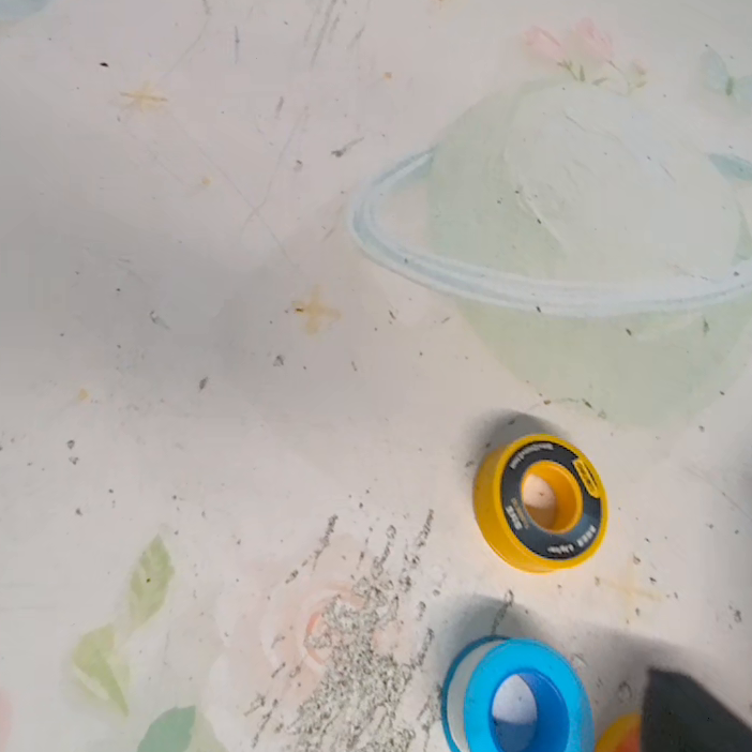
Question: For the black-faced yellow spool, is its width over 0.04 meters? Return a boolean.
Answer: true

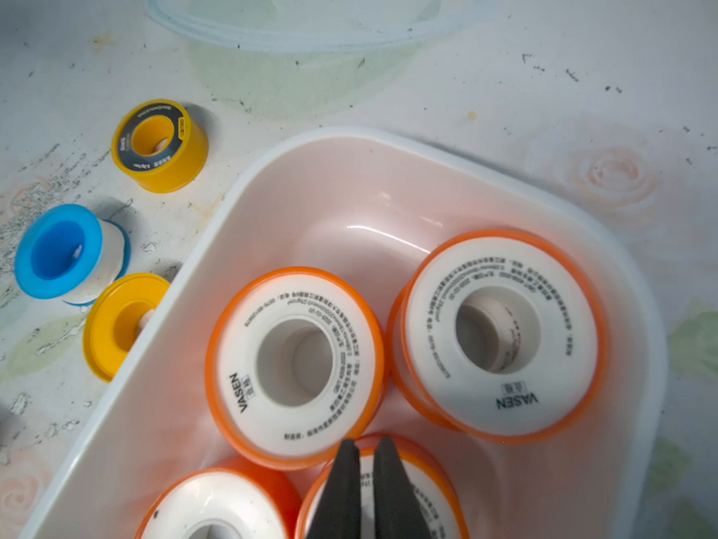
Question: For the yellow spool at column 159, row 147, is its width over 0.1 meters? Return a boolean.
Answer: false

